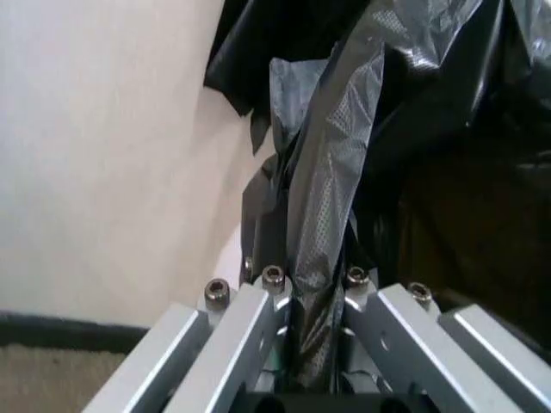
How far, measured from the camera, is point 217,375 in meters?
0.061

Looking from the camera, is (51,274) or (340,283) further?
(51,274)

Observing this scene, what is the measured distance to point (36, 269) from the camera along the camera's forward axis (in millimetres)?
386

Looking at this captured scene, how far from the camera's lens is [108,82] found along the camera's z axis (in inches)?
12.27

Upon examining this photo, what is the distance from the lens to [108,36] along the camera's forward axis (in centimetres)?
29.3

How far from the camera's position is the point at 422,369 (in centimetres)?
6.5

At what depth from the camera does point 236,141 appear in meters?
0.391

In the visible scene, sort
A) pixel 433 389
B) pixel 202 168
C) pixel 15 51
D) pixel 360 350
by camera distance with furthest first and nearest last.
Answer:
pixel 202 168, pixel 15 51, pixel 360 350, pixel 433 389

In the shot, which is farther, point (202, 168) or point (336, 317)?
point (202, 168)

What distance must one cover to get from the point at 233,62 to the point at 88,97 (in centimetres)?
16.7

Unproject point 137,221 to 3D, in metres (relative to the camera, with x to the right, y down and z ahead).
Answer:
(-0.195, 0.015, 0.399)

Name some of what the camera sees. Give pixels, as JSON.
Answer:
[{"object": "garbage bag", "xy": [331, 172]}]

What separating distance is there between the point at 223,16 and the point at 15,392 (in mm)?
489

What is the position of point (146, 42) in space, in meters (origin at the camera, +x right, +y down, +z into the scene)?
(-0.139, -0.137, 0.305)

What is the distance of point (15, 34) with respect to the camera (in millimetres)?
272

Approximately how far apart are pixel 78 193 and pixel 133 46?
0.163 meters

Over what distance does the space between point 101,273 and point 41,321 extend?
11.2 cm

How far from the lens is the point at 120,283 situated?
43.8cm
